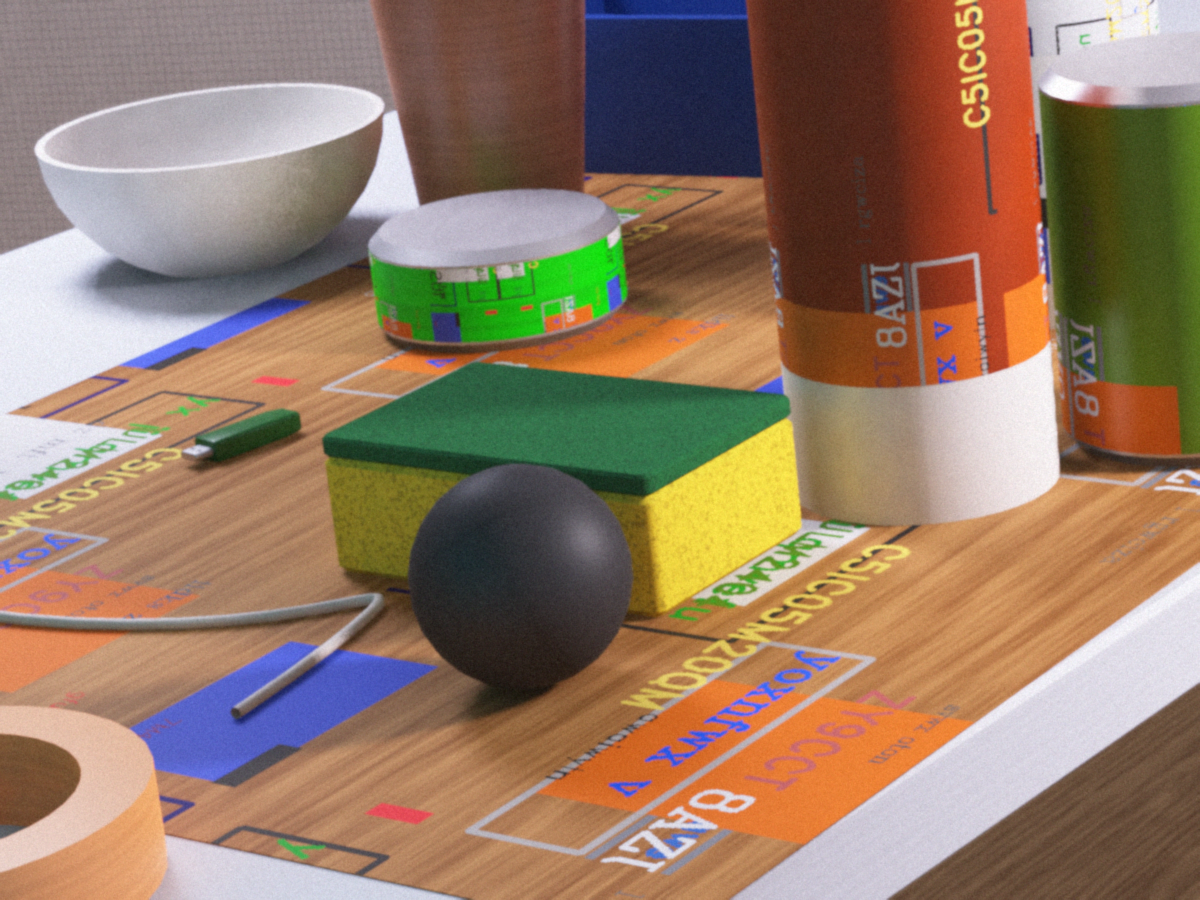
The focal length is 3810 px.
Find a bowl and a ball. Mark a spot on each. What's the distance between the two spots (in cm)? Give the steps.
Bowl: pixel (222, 197), depth ≈ 134.4 cm
Ball: pixel (520, 576), depth ≈ 93.3 cm
Offset across the image ≈ 16.5 cm
Depth offset = 134.4 − 93.3 = 41.1 cm
Distance = √(offset across the image² + depth offset²) = √(16.5² + 41.1²) = 44.3 cm
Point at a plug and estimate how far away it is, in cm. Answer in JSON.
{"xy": [244, 436], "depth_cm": 117.8}
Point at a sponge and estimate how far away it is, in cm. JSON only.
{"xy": [610, 435], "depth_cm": 102.6}
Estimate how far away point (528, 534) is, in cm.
93.6
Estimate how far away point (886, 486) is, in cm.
105.0
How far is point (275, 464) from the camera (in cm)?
116.6
